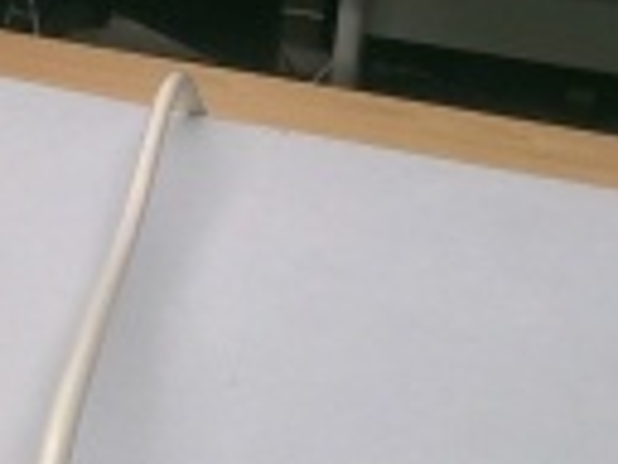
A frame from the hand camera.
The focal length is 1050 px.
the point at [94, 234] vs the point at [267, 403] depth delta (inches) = 2.4
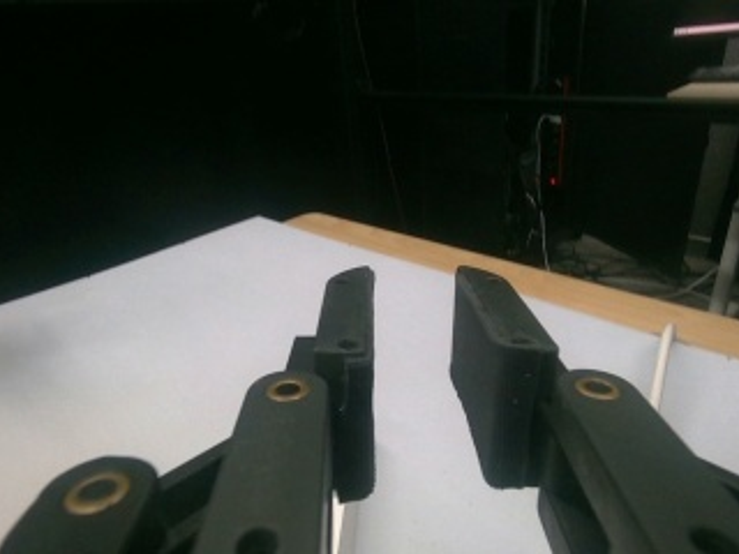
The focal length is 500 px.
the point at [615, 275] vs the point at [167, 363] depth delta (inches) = 62.2
